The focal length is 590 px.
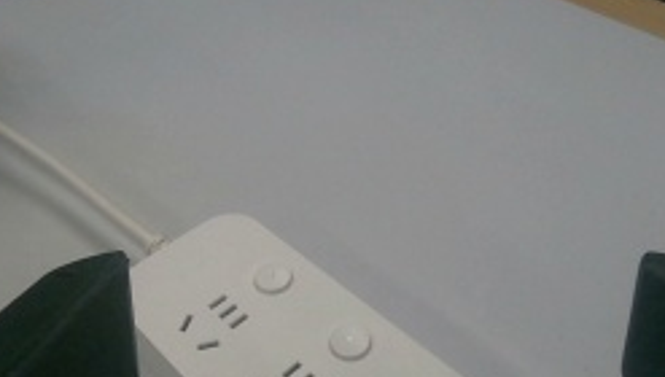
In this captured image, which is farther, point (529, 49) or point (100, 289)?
point (529, 49)

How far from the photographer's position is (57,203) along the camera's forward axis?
0.305m

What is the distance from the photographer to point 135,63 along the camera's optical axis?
0.415 meters

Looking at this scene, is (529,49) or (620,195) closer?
(620,195)

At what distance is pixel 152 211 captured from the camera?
0.300m

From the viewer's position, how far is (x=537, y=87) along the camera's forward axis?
38.0 centimetres

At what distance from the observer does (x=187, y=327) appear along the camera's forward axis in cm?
20.8

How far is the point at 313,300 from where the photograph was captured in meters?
0.217

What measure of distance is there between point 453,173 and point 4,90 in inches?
11.83

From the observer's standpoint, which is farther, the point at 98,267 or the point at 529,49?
the point at 529,49

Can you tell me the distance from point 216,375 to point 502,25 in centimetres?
34.3

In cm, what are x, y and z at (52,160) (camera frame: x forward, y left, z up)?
(29.3, 14.2, 1.4)

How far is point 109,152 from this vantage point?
33.8 centimetres

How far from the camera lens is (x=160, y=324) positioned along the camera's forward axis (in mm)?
209

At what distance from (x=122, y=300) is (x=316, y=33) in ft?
1.233

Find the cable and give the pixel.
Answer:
(63, 170)

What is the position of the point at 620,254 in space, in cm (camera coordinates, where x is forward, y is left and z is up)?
(27.6, -13.5, -3.1)

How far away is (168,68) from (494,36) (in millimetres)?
229
